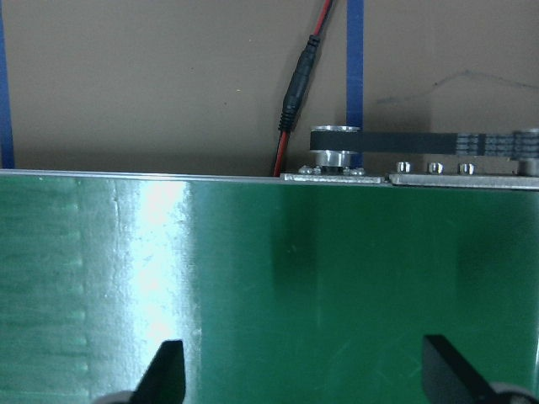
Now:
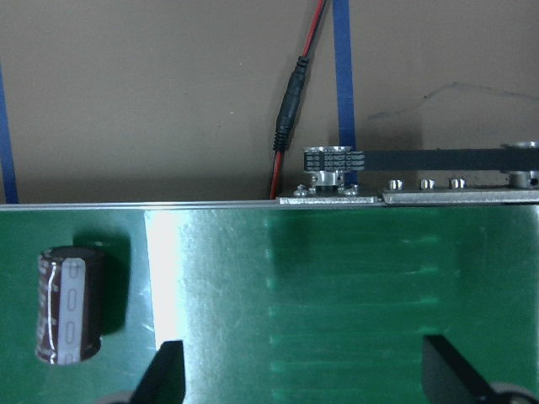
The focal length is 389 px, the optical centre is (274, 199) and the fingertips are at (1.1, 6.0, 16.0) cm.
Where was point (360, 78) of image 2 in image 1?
[370, 61]
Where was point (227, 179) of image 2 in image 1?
[230, 158]
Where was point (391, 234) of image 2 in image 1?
[396, 218]
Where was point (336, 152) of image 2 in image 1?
[343, 132]
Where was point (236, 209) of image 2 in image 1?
[240, 183]
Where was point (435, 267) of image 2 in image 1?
[440, 256]
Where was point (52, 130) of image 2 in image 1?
[53, 99]
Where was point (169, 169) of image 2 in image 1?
[171, 145]
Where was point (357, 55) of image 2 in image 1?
[369, 38]
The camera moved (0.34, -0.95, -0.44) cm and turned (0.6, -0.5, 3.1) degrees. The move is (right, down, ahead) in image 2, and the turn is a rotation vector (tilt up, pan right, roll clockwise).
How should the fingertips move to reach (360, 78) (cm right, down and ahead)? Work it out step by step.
Same point in image 1: (370, 61)
Lens distortion: small
Without the rotation = (370, 61) rotated by (-0.6, 0.5, -3.1) degrees = (366, 60)
Shift in y = 60 - 78 = -18 px
Pixels from centre = 60 - 199 = -139 px
Depth = (focal length * move down - pixels from centre * move ahead) / shift = (389 * (-0.95) - (-139) * (-0.44)) / (-18) = (-369.55 - 61.16) / (-18) = -430.71 / (-18) = 23.9 cm
Right of the camera = (x - centre x) * depth / focal length = (360 - 274) * 23.9 / 389 = 5.3 cm
Down from the camera = (y - centre y) * depth / focal length = (78 - 199) * 23.9 / 389 = -7.4 cm
From the fingertips = (right, down, depth) - fingertips = (5.3, -7.4, 23.9) - (1.1, 6.0, 16.0) = (4.2, -13.4, 7.9) cm
If I closed now, would that point be between the fingertips? no
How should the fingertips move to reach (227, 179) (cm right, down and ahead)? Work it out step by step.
Same point in image 1: (230, 158)
Lens distortion: small
Without the rotation = (230, 158) rotated by (-0.6, 0.5, -3.1) degrees = (231, 164)
Shift in y = 164 - 179 = -15 px
Pixels from centre = 164 - 199 = -35 px
Depth = (focal length * move down - pixels from centre * move ahead) / shift = (389 * (-0.95) - (-35) * (-0.44)) / (-15) = (-369.55 - 15.4) / (-15) = -384.95 / (-15) = 25.7 cm
Right of the camera = (x - centre x) * depth / focal length = (227 - 274) * 25.7 / 389 = -3.1 cm
Down from the camera = (y - centre y) * depth / focal length = (179 - 199) * 25.7 / 389 = -1.3 cm
From the fingertips = (right, down, depth) - fingertips = (-3.1, -1.3, 25.7) - (1.1, 6.0, 16.0) = (-4.2, -7.3, 9.7) cm
If I closed now, would that point be between the fingertips? no
